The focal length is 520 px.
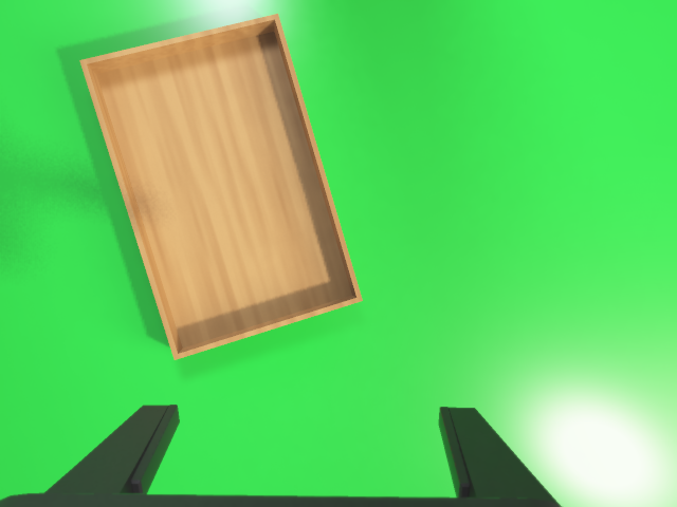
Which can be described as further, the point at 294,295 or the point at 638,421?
the point at 638,421

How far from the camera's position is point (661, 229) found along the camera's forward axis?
26.3 cm

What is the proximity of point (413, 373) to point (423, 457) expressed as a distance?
4.1 cm

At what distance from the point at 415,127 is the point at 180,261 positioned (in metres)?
0.12

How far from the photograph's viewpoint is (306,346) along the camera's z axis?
0.24 meters

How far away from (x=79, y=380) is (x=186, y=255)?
0.07m

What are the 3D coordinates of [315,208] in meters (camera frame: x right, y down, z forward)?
(-0.010, -0.020, 0.236)

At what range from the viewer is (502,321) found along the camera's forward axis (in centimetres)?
25.2

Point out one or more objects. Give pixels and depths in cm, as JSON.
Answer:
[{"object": "tray", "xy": [222, 183], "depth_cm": 23.0}]

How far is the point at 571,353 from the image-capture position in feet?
0.84

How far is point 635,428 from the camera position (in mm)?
263

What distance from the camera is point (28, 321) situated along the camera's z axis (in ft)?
0.73

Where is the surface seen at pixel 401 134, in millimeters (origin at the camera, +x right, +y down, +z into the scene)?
(30, -56, 244)

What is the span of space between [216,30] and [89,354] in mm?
149

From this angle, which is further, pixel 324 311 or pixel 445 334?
pixel 445 334

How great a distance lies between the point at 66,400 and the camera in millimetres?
226

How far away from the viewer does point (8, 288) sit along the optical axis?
0.728 ft
